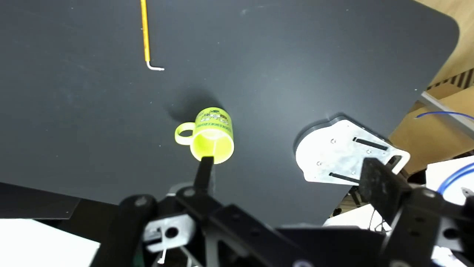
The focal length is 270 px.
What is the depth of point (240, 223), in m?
0.089
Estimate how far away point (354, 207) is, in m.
1.796
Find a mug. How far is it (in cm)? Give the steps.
Pixel: (209, 142)
Edge pixels: (196, 118), (224, 161)
Size in pixels = √((224 - 196)² + (161 - 118)²) = 51 px
Actual size ≈ 11.0 cm
Depth = focal length × actual size / size in pixels = 270 × 11.0 / 51 = 58.2 cm
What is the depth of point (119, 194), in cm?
73.3
